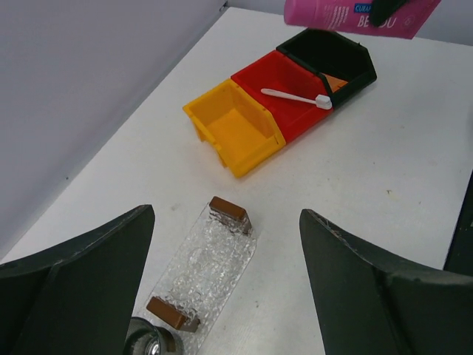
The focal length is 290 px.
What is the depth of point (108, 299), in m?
0.10
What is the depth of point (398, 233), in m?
0.46
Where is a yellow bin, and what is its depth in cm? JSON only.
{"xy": [229, 120], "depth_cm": 64.5}
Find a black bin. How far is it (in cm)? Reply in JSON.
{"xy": [322, 52], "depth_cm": 66.5}
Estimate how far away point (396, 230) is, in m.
0.46
